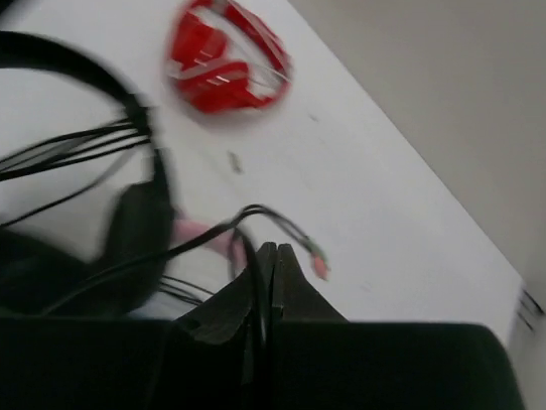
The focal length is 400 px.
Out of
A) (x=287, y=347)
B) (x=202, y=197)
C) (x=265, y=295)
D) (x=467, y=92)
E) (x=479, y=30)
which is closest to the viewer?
(x=287, y=347)

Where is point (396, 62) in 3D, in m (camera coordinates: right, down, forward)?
(0.205, -0.236, 0.643)

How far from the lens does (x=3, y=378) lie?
32mm

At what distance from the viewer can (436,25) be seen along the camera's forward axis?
56.6 centimetres

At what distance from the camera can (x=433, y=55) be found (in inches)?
23.48

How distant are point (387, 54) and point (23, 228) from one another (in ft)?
1.864

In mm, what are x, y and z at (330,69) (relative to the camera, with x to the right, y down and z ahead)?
(100, -235, 676)

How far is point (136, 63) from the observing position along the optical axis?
507 millimetres

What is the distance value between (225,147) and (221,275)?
170 millimetres

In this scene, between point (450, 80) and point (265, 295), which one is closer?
point (265, 295)

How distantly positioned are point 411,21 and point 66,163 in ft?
1.687

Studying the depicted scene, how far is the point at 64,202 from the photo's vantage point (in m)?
0.418

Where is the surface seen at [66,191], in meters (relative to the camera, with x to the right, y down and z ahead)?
(-0.216, -0.014, 0.423)

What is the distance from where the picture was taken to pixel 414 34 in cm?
59.4

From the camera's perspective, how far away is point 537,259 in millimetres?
712

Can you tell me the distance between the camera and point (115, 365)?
32mm

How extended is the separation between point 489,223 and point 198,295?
0.571m

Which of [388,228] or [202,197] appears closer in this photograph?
[202,197]

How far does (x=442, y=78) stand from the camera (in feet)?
1.999

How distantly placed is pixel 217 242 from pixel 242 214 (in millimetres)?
53

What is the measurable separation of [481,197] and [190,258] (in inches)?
21.30

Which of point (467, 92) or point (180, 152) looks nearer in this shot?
point (180, 152)

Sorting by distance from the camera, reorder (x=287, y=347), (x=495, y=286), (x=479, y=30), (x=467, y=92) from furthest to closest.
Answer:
(x=495, y=286), (x=467, y=92), (x=479, y=30), (x=287, y=347)
